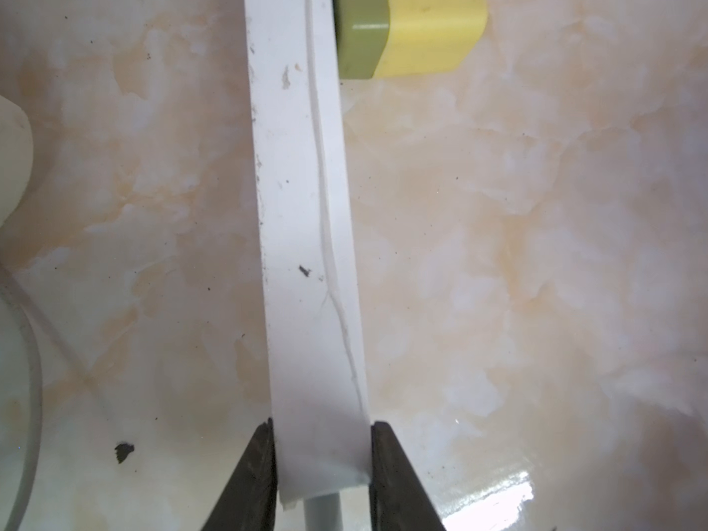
[request] What lateral correction lines the TCP up with the white power strip at column 302, row 201? [centimetres] Format: JSON Use signs: + is right.
[reply] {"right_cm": -0.4}
[request] Distance from the jaw tips to the white power strip at column 302, row 201 along the approach axis? [centimetres] Format: JSON
[reply] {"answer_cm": 2.0}
[request] Would you say the end effector should go up or down, in its camera view, to point directly at the white power strip at column 302, row 201? Format: JSON
[reply] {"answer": "up"}
